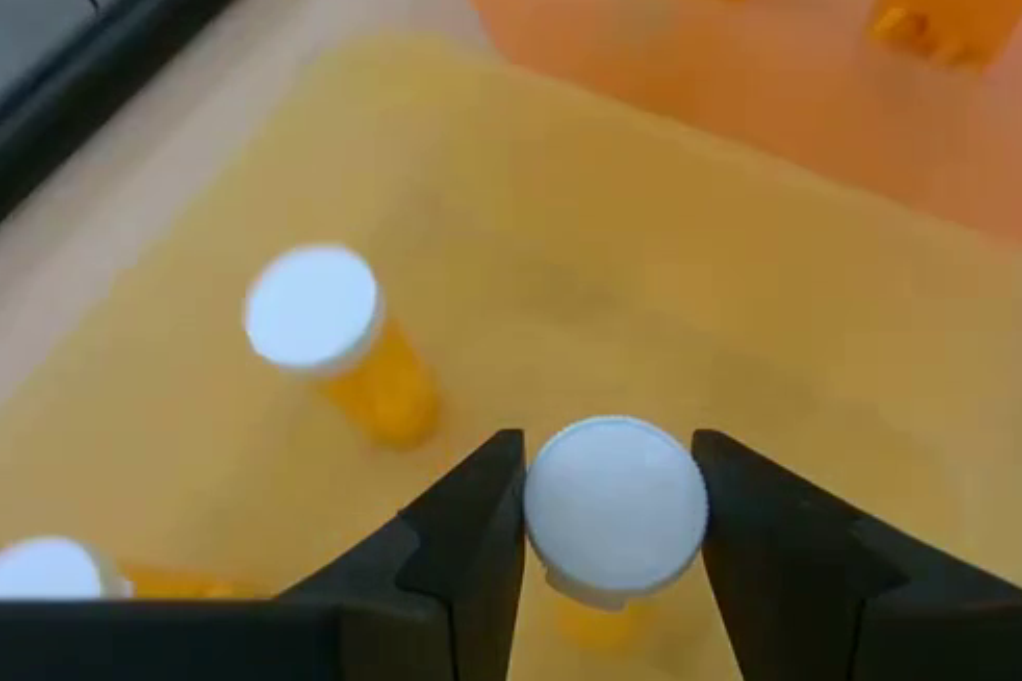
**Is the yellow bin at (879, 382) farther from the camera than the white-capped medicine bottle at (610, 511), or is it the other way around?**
The yellow bin

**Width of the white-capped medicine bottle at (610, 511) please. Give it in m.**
0.024m

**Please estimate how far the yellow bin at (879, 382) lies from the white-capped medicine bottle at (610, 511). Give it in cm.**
11.7cm

